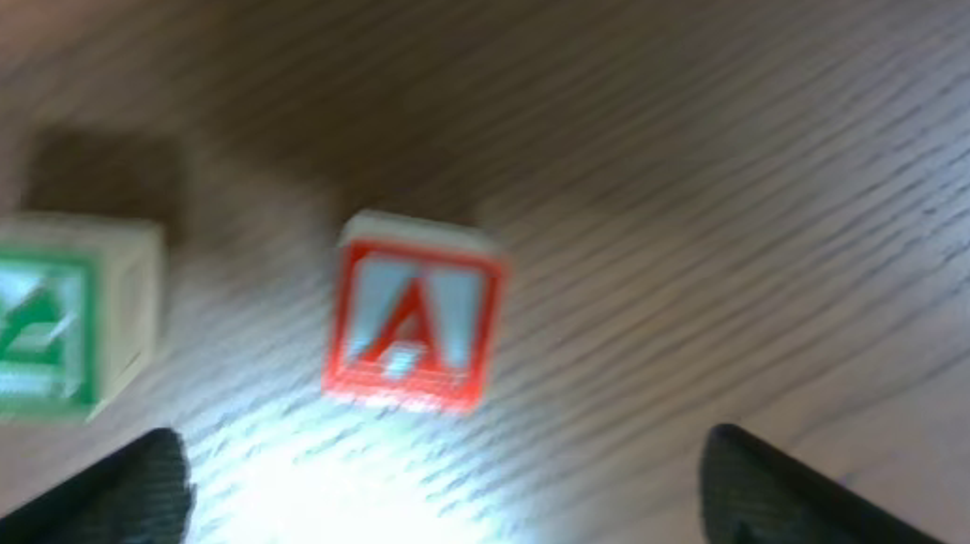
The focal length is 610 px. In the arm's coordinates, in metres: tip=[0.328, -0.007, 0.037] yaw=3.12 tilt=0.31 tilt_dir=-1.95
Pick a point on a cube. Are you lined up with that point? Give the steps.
Cube: pixel (423, 267)
Going straight down, the gripper lands at: (423, 422)
Offset right in the image ≈ -0.001 m
Offset up in the image ≈ 0.030 m
Image right, in the arm's axes = (cos(yaw), sin(yaw)) = (cos(3.12), sin(3.12)) = (-1.000, 0.022)
Image up, in the arm's axes = (-sin(yaw), cos(yaw)) = (-0.022, -1.000)
Move = offset right × image right + offset up × image up = -0.001 × (-1.000, 0.022) + 0.030 × (-0.022, -1.000) = (0.000, -0.030) m
New position = tip + move = (0.328, -0.007) + (0.000, -0.030) = (0.328, -0.037) m
Length of the move = √(0.000² + (-0.030)²) = 0.030 m
Lined up (within 0.02 m)? 0.030 ≥ 0.02, so no
